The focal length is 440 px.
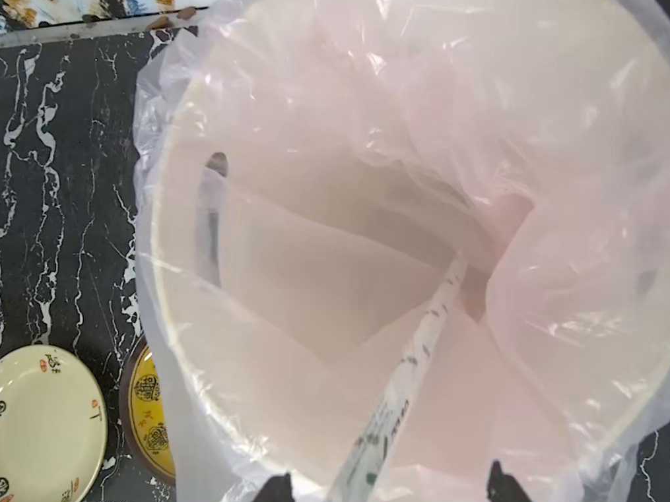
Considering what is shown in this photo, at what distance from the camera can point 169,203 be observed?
17.4 cm

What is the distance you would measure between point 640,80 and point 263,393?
0.168 meters

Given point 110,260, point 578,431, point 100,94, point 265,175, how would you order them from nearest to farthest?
point 578,431 < point 265,175 < point 110,260 < point 100,94

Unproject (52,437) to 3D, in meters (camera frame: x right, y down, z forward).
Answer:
(-0.260, 0.163, 0.457)

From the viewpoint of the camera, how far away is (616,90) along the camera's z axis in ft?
0.490

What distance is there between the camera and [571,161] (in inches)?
6.54

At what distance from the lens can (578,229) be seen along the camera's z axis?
160 mm

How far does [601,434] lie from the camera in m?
0.123

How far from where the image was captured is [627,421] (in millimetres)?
122

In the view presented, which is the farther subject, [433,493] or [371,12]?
[371,12]

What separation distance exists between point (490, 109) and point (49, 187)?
1.563 feet

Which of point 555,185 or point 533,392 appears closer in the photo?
point 533,392

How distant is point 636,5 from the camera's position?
0.457ft

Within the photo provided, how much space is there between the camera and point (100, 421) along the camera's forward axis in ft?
1.453

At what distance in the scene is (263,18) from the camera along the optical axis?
17.4cm

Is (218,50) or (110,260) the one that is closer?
(218,50)

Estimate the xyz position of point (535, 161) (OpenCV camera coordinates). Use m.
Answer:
(0.085, -0.035, 0.178)

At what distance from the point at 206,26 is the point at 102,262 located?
0.356m

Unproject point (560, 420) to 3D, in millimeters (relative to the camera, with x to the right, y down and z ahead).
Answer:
(71, 49, 130)

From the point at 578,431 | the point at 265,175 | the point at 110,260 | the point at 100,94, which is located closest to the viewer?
the point at 578,431

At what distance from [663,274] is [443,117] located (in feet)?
0.354

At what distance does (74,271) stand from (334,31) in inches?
15.92

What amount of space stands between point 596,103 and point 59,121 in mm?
527
